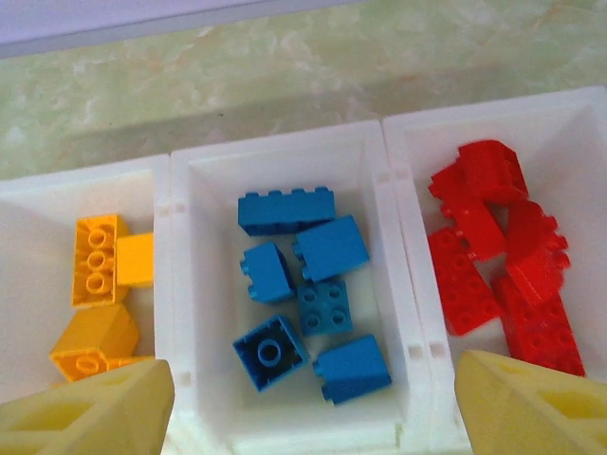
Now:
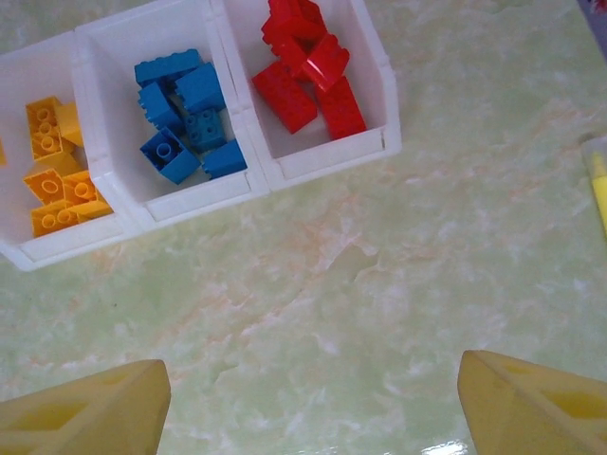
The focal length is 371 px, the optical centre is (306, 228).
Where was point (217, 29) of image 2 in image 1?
[395, 199]
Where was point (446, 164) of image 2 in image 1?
out of view
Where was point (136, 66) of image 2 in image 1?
[240, 200]
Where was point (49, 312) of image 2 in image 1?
out of view
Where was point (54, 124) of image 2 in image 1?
[110, 253]
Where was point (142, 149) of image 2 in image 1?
[236, 345]
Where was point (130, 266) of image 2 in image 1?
out of view
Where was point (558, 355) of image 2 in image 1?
out of view
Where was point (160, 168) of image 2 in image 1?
[261, 383]
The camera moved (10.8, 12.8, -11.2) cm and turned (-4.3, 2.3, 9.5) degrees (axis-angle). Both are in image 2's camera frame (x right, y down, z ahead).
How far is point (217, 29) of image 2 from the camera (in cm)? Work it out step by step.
Match in image 1: (395, 199)
Lens distortion: small
Without the rotation = (395, 199) rotated by (4.3, -2.3, -9.5) degrees = (372, 158)
Disparity in x = 372 - 217 = 155 px
Pixels from centre = 372 - 306 = 66 px
Depth = (focal length · move right - pixels from centre · move ahead) / disparity = (371 · 10.8 - 66 · (-11.2)) / 155 = (4006.8 - (-739.2)) / 155 = 4746 / 155 = 30.6 cm
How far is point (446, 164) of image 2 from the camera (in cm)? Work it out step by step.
Match in image 1: out of view, so can't triangulate
Estimated depth ≈ 34.6 cm
